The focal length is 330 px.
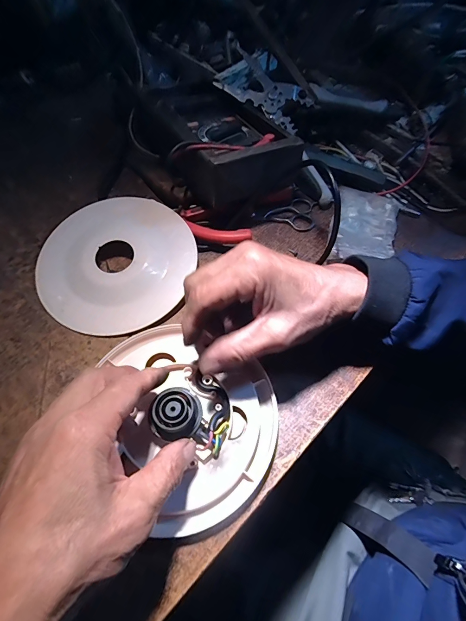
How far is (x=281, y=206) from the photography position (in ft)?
1.243

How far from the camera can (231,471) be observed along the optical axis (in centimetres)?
24.6

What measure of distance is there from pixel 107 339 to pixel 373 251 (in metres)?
0.275

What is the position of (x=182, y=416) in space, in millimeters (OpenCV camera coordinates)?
(-36, 77, 246)

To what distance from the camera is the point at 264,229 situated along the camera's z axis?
372 millimetres

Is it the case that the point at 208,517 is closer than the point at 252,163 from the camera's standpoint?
Yes

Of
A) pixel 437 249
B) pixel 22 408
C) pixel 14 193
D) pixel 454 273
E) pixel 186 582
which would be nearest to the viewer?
pixel 186 582

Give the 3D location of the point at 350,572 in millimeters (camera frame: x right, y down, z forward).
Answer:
(156, 346, 429)

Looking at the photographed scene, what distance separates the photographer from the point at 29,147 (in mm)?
444

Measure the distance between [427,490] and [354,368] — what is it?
32.5 cm

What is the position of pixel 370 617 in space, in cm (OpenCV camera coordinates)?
(14.8, 32.8, 34.6)

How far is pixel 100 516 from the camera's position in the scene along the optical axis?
0.170 meters

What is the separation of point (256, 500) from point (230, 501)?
20 mm

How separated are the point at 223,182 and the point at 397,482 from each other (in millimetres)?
485

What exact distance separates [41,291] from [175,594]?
26.8 cm

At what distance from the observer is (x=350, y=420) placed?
1.754 ft

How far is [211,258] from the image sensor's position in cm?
35.4

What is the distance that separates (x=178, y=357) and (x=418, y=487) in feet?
1.407

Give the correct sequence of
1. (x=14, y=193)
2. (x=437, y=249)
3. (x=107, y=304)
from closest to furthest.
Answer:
(x=107, y=304) → (x=437, y=249) → (x=14, y=193)

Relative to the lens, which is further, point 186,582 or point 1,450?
point 1,450

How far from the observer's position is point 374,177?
38.8 cm

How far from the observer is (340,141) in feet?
1.403

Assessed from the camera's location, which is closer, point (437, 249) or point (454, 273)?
point (454, 273)
